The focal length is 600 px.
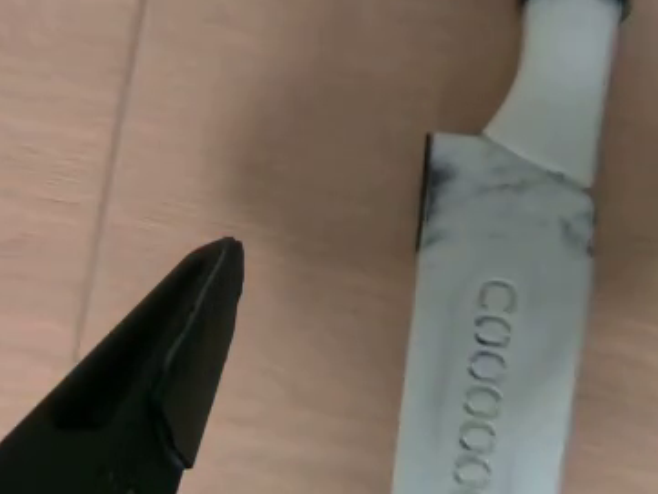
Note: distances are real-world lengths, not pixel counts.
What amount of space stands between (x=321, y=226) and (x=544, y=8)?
0.274ft

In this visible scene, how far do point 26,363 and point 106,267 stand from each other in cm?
3.9

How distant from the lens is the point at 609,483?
16.6cm

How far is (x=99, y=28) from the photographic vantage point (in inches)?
7.27

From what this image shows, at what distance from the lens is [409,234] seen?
0.554 feet

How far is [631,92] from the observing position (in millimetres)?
161

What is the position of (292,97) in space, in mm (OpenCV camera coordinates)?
(-10, -43, 176)

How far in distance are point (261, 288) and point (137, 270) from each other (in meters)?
0.04

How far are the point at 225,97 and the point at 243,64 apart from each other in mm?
11

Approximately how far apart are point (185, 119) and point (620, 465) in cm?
16.4

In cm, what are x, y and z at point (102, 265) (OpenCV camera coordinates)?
(-6.5, 0.6, 18.8)

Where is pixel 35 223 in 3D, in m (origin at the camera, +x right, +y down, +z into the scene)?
(-0.085, -0.007, 0.191)

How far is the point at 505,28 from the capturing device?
164mm

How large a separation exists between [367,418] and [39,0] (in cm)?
15.2

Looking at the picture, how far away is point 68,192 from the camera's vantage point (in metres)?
0.19

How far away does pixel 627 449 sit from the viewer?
16.4 cm

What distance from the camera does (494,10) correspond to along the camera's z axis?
0.16m

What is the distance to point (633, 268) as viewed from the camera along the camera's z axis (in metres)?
0.16
